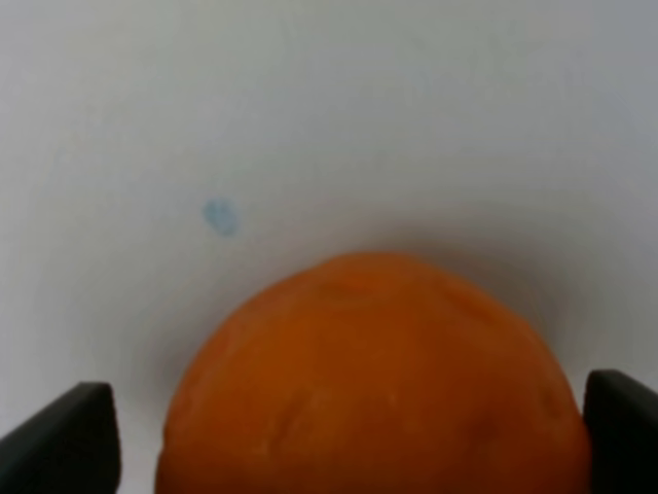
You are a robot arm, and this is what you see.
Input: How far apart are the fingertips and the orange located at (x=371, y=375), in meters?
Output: About 0.027 meters.
